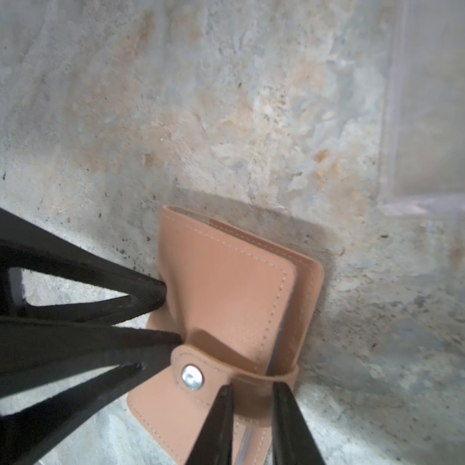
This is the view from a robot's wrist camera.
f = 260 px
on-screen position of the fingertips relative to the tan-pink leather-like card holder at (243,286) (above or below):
Below.
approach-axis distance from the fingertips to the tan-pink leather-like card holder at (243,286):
2.4cm.
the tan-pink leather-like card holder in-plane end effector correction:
0.5cm left, 2.8cm up.
